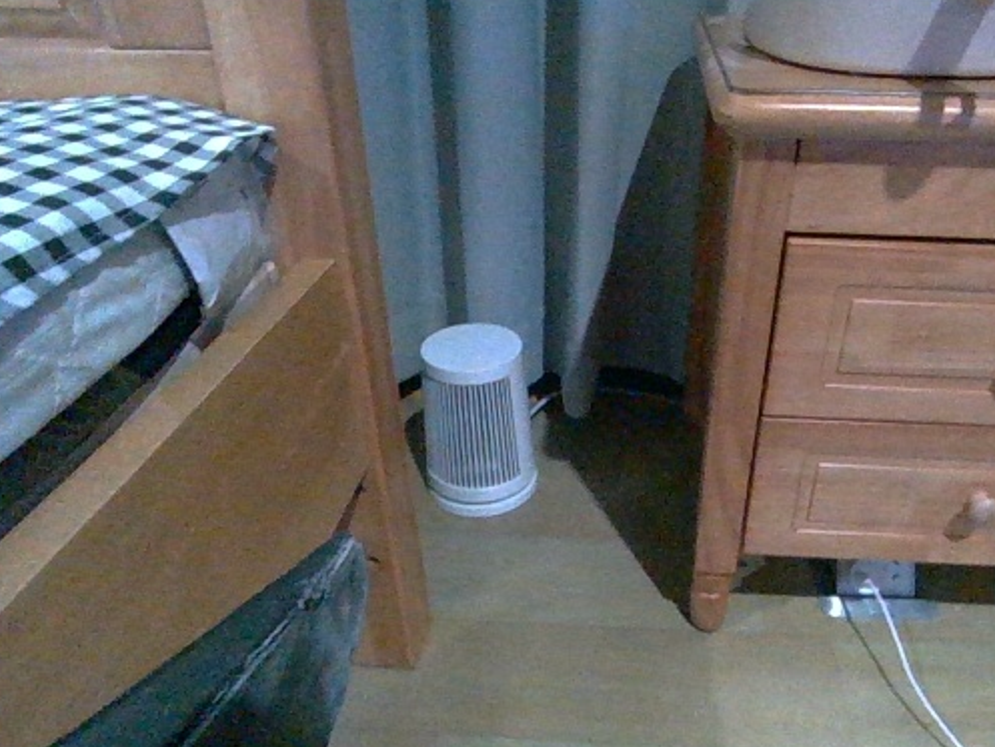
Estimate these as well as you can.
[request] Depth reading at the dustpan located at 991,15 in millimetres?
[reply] 518 millimeters
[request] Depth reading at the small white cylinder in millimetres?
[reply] 911 millimeters
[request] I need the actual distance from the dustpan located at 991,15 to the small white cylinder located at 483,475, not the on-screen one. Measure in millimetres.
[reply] 650 millimeters
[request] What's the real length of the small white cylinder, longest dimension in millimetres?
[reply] 223 millimeters
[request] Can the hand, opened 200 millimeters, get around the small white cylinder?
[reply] Yes
